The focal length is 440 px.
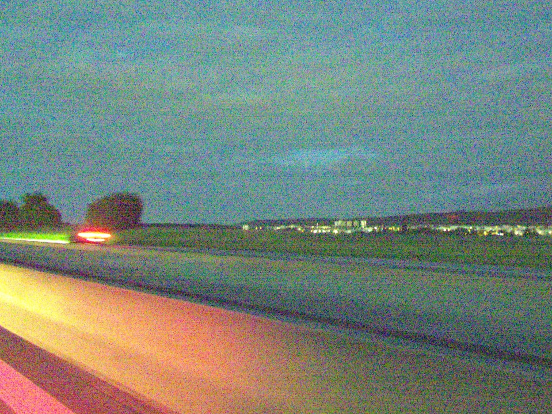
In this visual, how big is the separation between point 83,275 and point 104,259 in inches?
38.1

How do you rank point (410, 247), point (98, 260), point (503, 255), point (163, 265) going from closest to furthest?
1. point (163, 265)
2. point (98, 260)
3. point (503, 255)
4. point (410, 247)

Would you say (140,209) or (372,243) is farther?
(140,209)

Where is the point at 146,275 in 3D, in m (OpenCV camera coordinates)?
(-2.98, 1.54, 10.52)

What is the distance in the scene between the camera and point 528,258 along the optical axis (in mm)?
20928

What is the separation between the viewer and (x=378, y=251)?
90.0 feet

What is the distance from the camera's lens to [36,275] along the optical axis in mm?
13513

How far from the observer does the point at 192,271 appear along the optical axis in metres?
9.20

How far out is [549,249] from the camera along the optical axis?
20.6 meters

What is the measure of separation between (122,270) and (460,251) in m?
19.4

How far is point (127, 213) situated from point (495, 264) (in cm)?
4739

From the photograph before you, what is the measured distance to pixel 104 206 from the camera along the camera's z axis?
203ft

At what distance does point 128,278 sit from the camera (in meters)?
10.9

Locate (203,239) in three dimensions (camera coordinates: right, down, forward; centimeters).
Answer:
(-640, 285, 4049)

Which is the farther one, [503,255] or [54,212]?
[54,212]

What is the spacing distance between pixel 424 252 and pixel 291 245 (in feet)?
30.9

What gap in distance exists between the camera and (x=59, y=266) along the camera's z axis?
14.3 meters

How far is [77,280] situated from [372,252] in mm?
18142

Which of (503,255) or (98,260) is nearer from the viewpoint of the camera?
(98,260)

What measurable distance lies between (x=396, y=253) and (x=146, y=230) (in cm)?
4054

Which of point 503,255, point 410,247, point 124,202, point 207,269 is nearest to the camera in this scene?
point 207,269

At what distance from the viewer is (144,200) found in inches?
2385

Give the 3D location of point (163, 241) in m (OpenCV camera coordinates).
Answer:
(-10.52, 3.22, 42.91)
